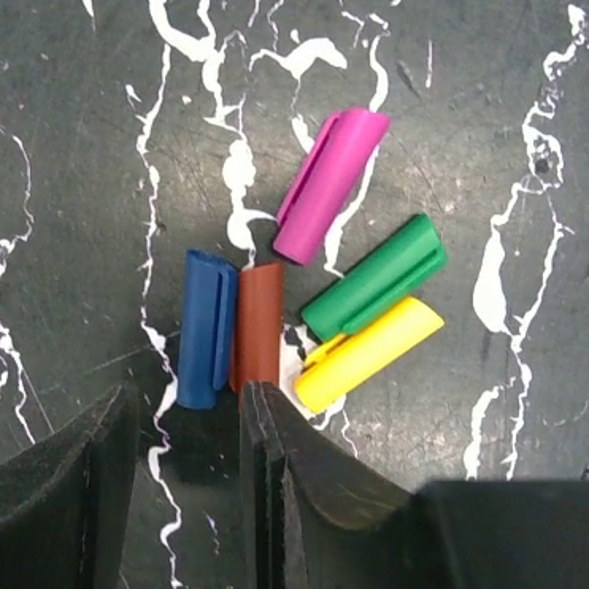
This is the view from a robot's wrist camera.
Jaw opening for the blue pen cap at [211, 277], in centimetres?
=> About 1.4 centimetres.
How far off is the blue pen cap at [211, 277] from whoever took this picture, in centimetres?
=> It's 16.2 centimetres away.
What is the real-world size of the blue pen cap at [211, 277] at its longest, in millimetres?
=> Best guess, 41 millimetres.
